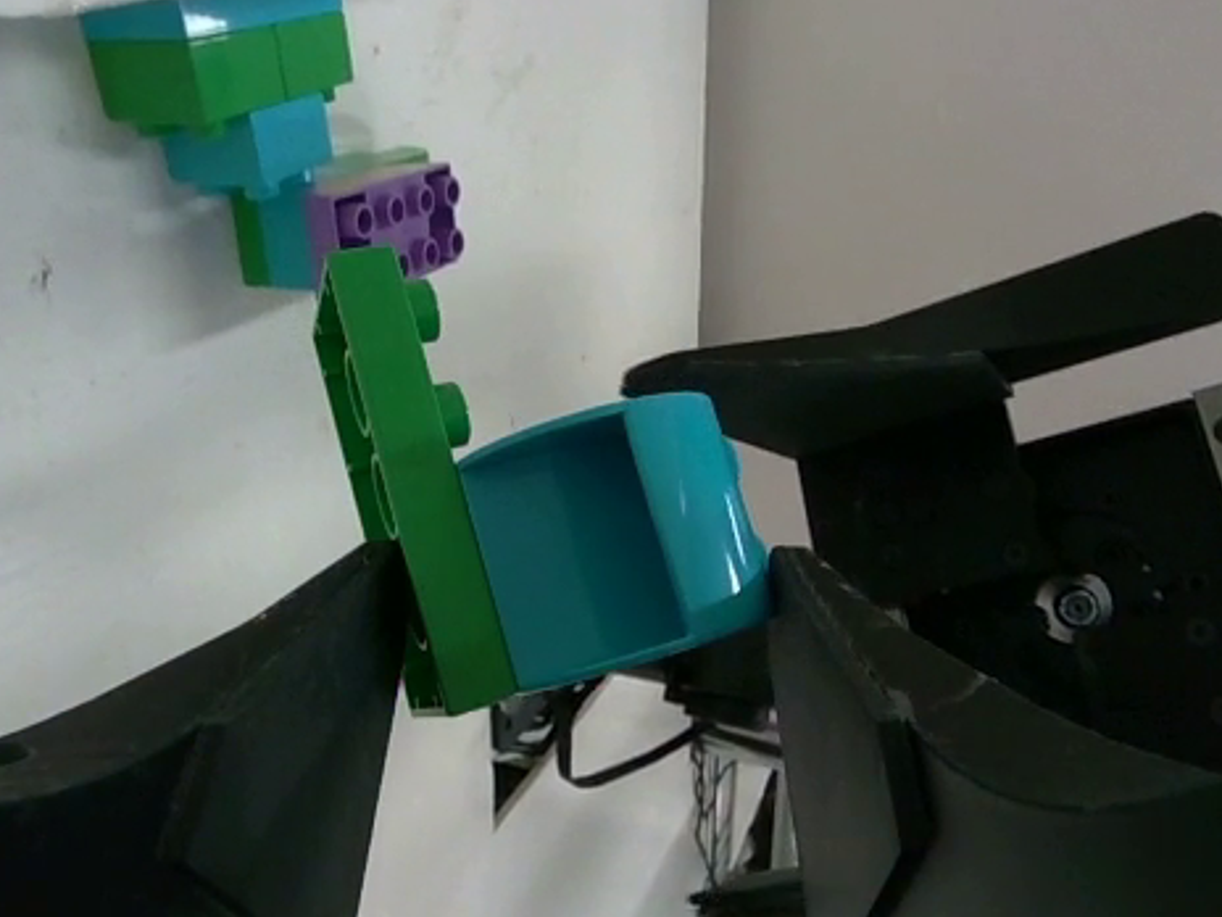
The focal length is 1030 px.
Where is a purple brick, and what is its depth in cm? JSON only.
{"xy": [406, 212], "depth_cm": 29.6}
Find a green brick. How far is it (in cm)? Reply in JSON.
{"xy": [401, 422], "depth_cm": 13.6}
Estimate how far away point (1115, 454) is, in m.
0.219
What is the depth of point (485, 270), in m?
0.450
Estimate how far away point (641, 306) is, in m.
0.652
